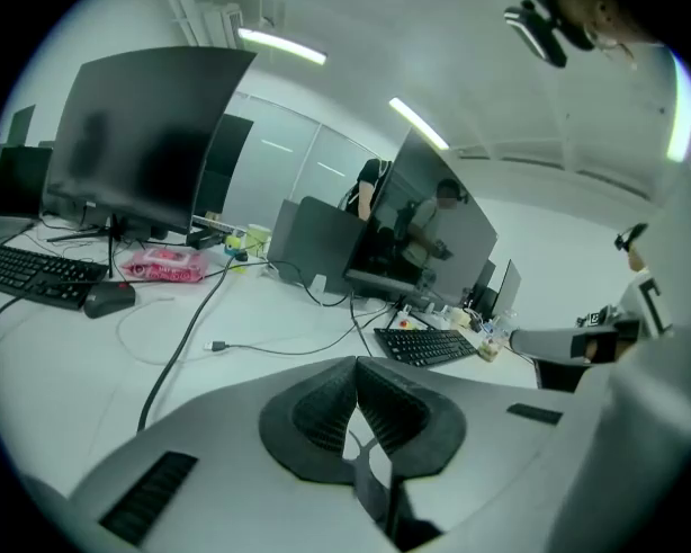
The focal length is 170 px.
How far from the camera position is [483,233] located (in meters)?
0.496

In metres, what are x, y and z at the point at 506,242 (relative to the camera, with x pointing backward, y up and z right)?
(-1.991, 0.525, 2.496)

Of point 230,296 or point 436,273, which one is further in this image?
point 436,273

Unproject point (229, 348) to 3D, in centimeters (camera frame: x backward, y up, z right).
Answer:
(-20.6, -10.3, -16.7)

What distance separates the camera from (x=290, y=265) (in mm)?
453

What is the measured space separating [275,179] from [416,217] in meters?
2.485

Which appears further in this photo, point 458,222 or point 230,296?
point 458,222

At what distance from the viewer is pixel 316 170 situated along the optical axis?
2.288 metres

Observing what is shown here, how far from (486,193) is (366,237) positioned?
348.8 centimetres

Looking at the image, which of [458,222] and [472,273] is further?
[472,273]

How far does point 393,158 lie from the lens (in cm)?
257.7

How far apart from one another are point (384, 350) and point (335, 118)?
3101 mm

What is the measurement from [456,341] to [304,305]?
19.46 inches

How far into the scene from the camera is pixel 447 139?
7.831ft

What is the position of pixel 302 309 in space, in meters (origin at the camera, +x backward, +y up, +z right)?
(-0.388, -0.077, -0.102)

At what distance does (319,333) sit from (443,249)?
40.8cm

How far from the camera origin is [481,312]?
1003mm

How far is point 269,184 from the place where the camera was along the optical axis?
215.5cm

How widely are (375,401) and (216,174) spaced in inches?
29.36

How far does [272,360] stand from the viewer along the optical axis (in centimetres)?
22.4

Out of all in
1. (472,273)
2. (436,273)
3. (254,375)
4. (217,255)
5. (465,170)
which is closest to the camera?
(254,375)

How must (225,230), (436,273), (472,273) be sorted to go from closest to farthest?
1. (436,273)
2. (472,273)
3. (225,230)

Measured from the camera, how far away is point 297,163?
2170 millimetres
